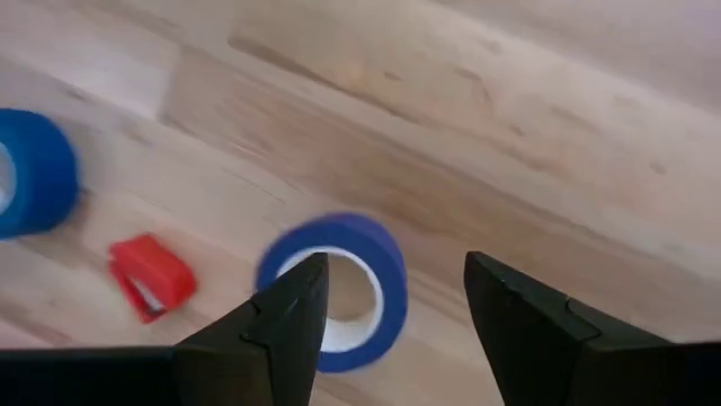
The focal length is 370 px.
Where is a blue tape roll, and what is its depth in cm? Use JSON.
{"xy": [41, 196], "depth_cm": 16.2}
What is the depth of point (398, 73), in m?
0.154
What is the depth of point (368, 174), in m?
0.160
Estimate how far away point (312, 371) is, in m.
0.087
